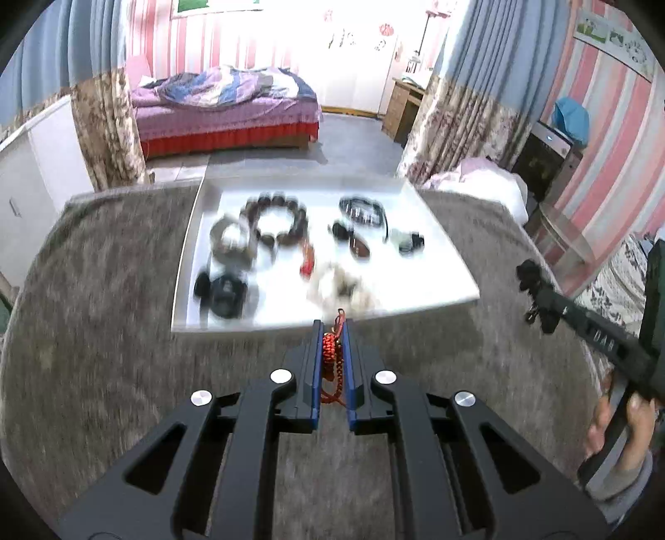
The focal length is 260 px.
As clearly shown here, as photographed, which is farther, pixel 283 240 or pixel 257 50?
pixel 257 50

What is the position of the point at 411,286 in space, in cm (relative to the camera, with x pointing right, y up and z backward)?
(9.6, -2.6, -30.2)

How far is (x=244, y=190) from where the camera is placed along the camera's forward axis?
360 mm

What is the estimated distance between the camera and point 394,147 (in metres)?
2.60

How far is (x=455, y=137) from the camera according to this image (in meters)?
1.44

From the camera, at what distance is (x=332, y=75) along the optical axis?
8.872 feet

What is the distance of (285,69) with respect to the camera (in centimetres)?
263.5

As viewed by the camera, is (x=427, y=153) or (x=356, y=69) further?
(x=356, y=69)

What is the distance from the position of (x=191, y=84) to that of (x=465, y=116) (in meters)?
2.27

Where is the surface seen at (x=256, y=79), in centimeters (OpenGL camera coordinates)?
(-68.4, 169.0, -182.5)

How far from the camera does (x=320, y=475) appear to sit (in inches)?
6.10

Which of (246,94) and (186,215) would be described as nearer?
(186,215)

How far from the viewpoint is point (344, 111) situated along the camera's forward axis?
3.12m

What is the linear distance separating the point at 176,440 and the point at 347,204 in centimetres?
34.7

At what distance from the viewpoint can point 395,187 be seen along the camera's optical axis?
41.7 centimetres

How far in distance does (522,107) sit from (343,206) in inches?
75.29

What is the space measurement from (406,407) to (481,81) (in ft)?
6.03

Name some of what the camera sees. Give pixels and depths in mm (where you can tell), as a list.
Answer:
- dark bead bracelet [277,220]
- purple bed [225,112]: 1604 mm
- red braided cord [331,357]
- white tray [187,266]: 246 mm
